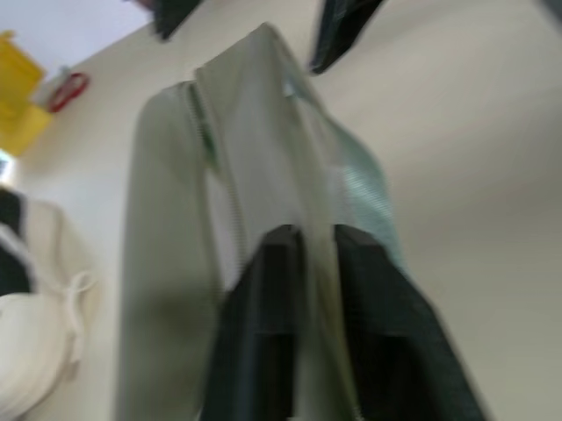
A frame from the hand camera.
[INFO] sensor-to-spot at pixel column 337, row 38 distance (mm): 105
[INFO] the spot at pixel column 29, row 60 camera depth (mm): 581
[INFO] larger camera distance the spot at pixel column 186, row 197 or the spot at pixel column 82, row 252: spot at pixel column 82, row 252
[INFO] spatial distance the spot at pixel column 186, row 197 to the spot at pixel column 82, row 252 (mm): 313
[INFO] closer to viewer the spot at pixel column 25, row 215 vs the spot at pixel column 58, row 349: spot at pixel column 58, row 349
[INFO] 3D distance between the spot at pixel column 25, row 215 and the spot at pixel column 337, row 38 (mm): 418
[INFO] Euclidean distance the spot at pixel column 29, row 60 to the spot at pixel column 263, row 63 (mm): 647
